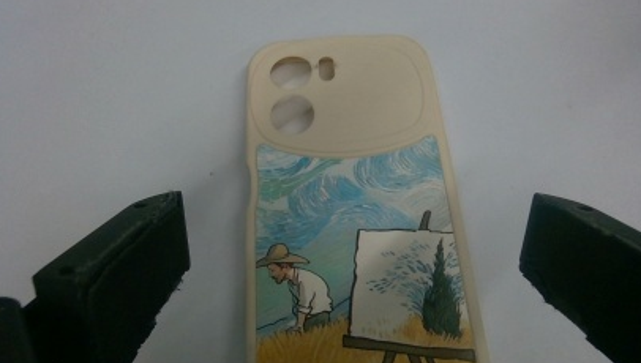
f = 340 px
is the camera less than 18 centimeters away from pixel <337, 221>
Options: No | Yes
Yes
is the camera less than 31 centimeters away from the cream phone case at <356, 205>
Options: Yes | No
Yes
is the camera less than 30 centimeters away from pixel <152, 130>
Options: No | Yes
Yes
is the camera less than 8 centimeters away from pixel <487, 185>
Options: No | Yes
No
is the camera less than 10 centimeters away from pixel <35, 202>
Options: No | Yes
No
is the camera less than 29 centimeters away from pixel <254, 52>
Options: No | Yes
Yes
